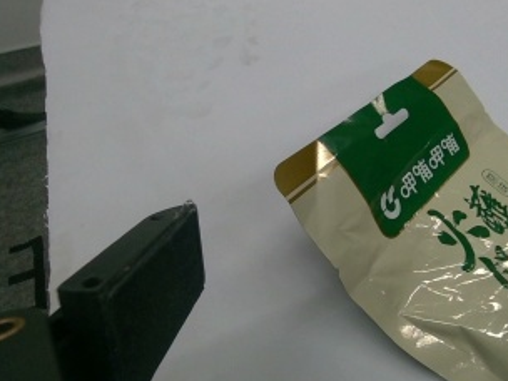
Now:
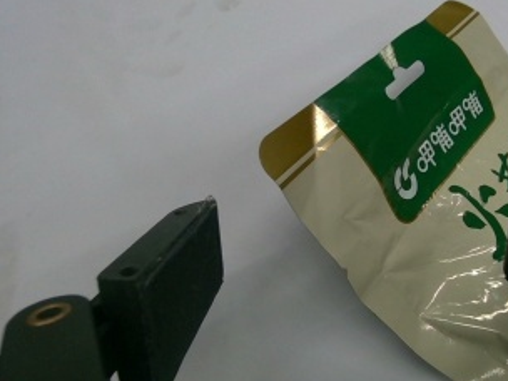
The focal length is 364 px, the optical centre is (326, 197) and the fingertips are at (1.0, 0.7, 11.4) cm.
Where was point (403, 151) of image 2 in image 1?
[389, 180]
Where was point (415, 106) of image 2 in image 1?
[400, 144]
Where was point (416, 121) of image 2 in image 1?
[401, 156]
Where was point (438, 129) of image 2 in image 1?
[419, 163]
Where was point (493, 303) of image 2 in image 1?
[462, 305]
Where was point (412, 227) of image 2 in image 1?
[395, 241]
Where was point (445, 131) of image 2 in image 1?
[425, 165]
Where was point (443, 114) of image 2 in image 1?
[424, 151]
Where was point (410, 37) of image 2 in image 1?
[398, 89]
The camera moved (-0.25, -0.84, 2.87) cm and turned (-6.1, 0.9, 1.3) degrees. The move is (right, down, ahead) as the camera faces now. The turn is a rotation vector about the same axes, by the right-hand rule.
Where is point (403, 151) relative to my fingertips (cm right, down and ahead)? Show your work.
In image 1: (389, 180)
Lens distortion: small
Without the rotation = (389, 180) rotated by (6.1, -0.9, -1.3) degrees = (383, 140)
Disparity in x = 383 − 403 = -20 px
Pixels from centre = 383 − 326 = 57 px
Depth = (focal length × move right − pixels from centre × move ahead) ÷ disparity = (364 × (-0.25) − 57 × 2.87) ÷ (-20) = (-91 − 163.59) ÷ (-20) = -254.59 ÷ (-20) = 12.7 cm
Right of the camera = (x − centre x) × depth ÷ focal length = (403 − 326) × 12.7 ÷ 364 = 2.7 cm
Down from the camera = (y − centre y) × depth ÷ focal length = (151 − 197) × 12.7 ÷ 364 = -1.6 cm
Offset = (right, down, depth) − fingertips = (2.7, -1.6, 12.7) − (1.0, 0.7, 11.4) = (1.7, -2.3, 1.3) cm
Between the fingers? no
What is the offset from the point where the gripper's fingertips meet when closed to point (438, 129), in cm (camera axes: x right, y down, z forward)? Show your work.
In image 1: (419, 163)
Lens distortion: small
Without the rotation = (419, 163) rotated by (6.1, -0.9, -1.3) degrees = (413, 121)
Disparity in x = 413 − 438 = -25 px
Pixels from centre = 413 − 326 = 87 px
Depth = (focal length × move right − pixels from centre × move ahead) ÷ disparity = (364 × (-0.25) − 87 × 2.87) ÷ (-25) = (-91 − 249.69) ÷ (-25) = -340.69 ÷ (-25) = 13.6 cm
Right of the camera = (x − centre x) × depth ÷ focal length = (438 − 326) × 13.6 ÷ 364 = 4.2 cm
Down from the camera = (y − centre y) × depth ÷ focal length = (129 − 197) × 13.6 ÷ 364 = -2.5 cm
Offset = (right, down, depth) − fingertips = (4.2, -2.5, 13.6) − (1.0, 0.7, 11.4) = (3.2, -3.2, 2.2) cm
Between the fingers? no
